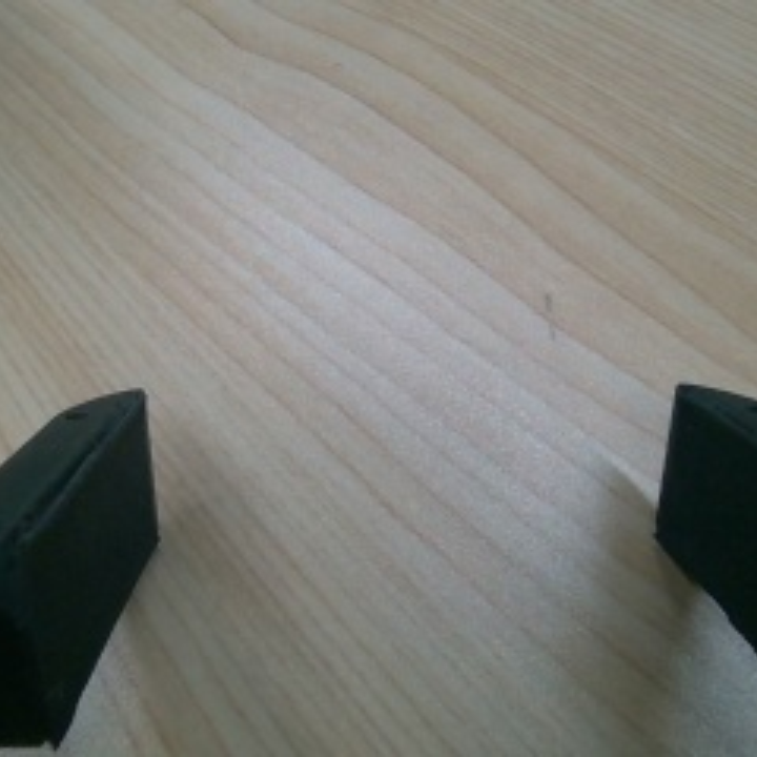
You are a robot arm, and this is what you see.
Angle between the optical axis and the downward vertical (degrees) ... 29
